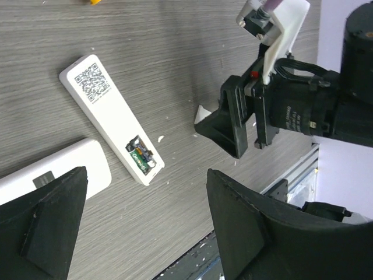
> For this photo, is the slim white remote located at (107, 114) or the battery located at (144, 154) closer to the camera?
The slim white remote.
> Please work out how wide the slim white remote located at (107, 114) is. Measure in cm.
Around 3.9 cm.
